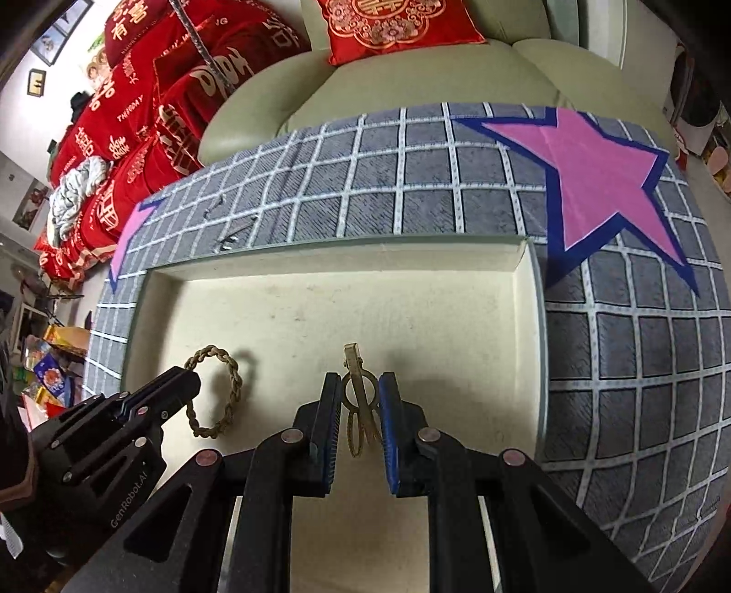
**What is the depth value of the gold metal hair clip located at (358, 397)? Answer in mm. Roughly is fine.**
120 millimetres

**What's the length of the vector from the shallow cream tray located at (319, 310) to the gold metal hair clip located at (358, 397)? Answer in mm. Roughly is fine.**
63 millimetres

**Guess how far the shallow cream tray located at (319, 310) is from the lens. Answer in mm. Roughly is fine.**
165 millimetres

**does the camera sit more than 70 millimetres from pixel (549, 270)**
yes

